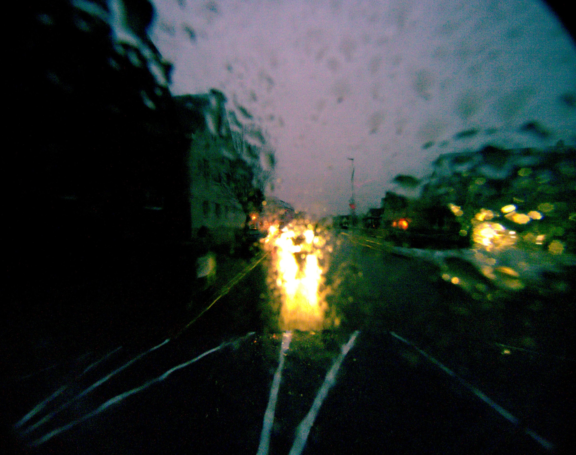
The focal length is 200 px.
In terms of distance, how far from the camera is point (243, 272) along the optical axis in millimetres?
7751

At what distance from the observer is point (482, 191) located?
24738mm

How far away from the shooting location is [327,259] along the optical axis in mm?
10013

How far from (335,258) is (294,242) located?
434 cm

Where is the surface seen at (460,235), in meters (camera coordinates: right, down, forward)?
(11.97, 0.42, 14.13)

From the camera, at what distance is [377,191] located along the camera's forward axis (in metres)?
20.2

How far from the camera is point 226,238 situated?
701 inches

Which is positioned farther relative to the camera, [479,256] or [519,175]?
[519,175]

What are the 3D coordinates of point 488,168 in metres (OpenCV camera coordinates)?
(28.04, -8.57, 28.48)

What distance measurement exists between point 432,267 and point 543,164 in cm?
2437

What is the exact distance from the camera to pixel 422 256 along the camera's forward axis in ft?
33.1

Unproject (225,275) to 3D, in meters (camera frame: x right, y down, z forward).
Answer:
(-2.26, 1.61, 7.18)

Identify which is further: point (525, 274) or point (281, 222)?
point (281, 222)

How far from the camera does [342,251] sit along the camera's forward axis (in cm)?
1269

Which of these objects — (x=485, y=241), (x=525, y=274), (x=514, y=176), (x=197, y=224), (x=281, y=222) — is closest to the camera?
(x=525, y=274)

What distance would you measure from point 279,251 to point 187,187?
7003mm

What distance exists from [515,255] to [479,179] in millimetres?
24325

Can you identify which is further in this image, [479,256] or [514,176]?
[514,176]

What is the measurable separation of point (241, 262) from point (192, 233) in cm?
474

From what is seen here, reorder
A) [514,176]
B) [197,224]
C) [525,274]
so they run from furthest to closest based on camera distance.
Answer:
[514,176] → [197,224] → [525,274]

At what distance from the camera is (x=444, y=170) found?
105 ft

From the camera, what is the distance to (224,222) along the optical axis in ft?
57.0

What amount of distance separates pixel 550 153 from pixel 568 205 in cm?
606
